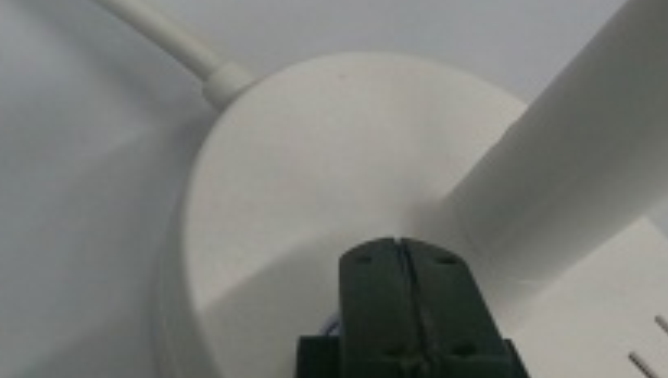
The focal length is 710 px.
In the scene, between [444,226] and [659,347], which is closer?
[444,226]

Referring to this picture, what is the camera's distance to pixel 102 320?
5.00 inches

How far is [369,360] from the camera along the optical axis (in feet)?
0.241

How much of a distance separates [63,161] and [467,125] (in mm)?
82

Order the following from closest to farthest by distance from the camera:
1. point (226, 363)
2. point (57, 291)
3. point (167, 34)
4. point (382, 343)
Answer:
point (382, 343)
point (226, 363)
point (57, 291)
point (167, 34)

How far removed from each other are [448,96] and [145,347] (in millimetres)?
78

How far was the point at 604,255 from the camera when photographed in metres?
0.142

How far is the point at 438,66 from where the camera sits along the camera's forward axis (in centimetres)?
15.3

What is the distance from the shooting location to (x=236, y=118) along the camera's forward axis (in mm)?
126

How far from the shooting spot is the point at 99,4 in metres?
0.155

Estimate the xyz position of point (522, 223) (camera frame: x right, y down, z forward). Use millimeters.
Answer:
(24, 5, 91)

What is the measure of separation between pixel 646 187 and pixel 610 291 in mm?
52

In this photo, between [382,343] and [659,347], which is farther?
[659,347]

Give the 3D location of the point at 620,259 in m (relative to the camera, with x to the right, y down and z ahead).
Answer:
(0.058, 0.014, 0.143)

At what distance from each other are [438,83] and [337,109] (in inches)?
1.04

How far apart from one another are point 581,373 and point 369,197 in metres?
0.049

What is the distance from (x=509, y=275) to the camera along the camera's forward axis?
0.100 metres

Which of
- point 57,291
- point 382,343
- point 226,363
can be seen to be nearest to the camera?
point 382,343

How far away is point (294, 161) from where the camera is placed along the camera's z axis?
12.5 centimetres

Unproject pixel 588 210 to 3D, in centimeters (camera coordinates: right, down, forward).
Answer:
(3.5, 0.3, 9.7)

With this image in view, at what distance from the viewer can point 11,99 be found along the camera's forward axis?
0.146 metres

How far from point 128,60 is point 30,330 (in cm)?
6.7
